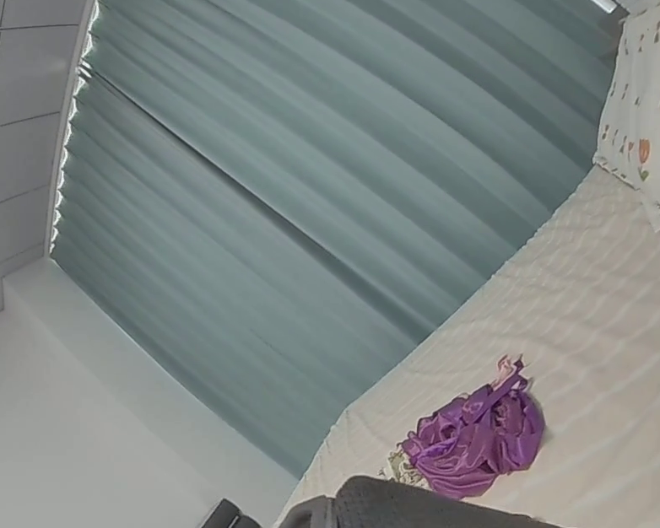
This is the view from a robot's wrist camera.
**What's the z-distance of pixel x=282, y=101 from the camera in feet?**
approximately 6.4 feet

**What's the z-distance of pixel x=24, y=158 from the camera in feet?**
approximately 8.1 feet

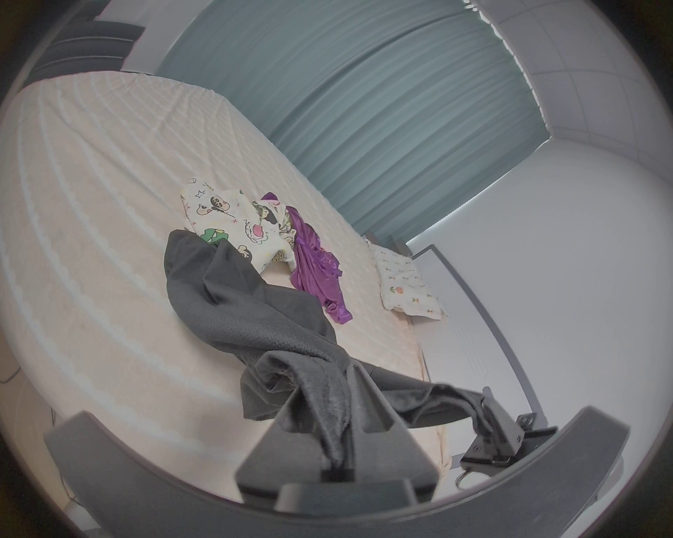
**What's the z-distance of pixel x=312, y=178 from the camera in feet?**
approximately 4.9 feet

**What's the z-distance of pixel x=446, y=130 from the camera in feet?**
approximately 3.9 feet

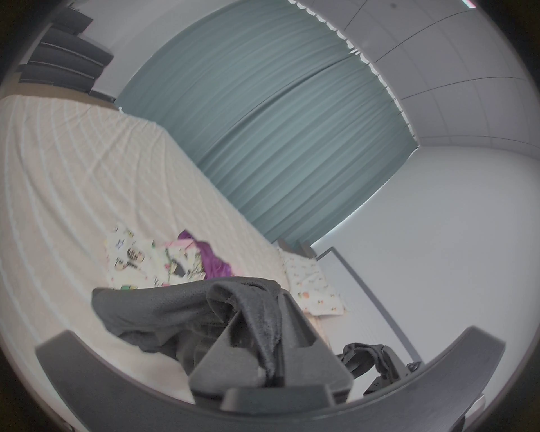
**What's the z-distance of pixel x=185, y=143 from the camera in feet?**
approximately 4.4 feet

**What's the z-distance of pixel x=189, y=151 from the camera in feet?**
approximately 4.5 feet

